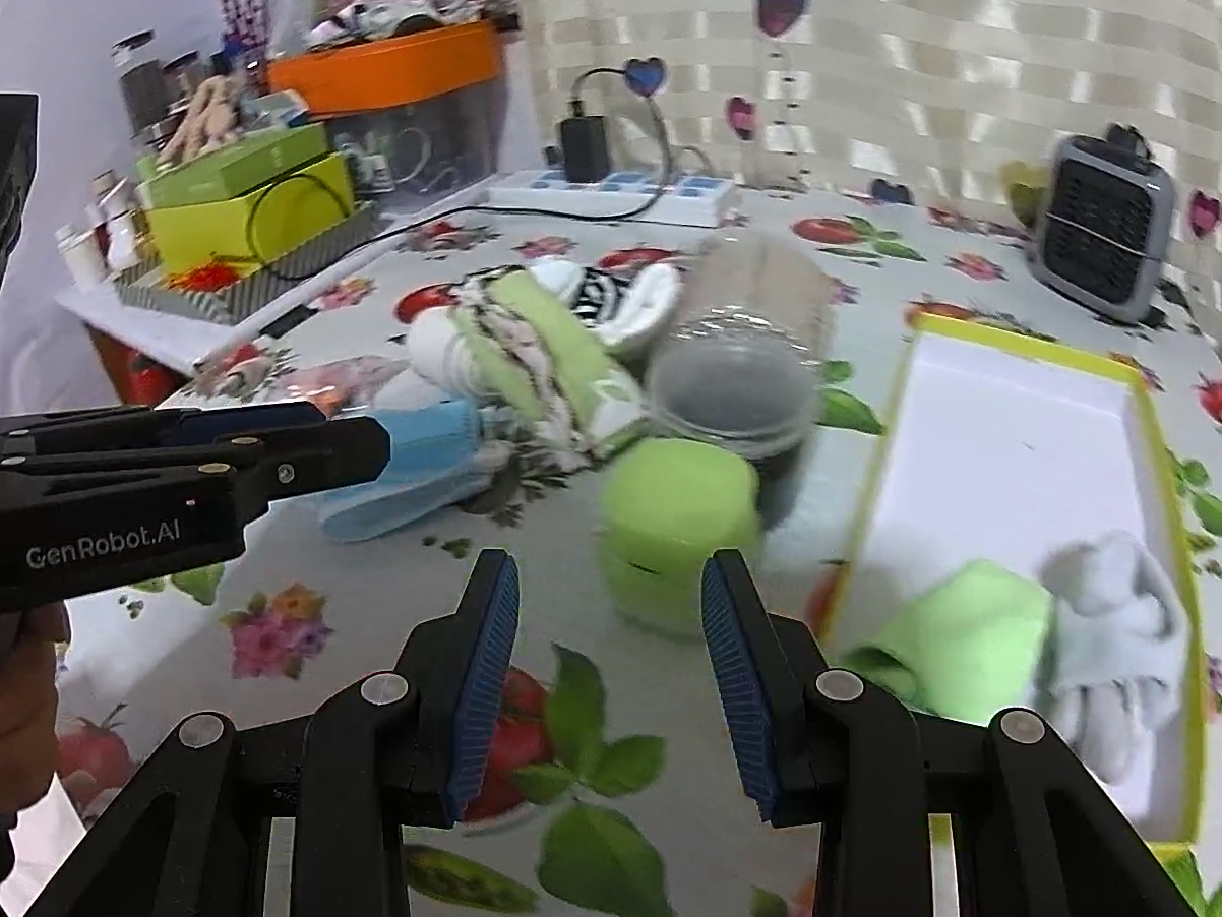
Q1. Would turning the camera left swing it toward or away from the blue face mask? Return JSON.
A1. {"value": "toward"}

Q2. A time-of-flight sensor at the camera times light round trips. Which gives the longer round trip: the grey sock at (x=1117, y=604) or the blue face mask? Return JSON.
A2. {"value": "the blue face mask"}

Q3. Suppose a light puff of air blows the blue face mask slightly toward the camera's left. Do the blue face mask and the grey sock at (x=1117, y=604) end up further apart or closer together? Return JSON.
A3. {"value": "further apart"}

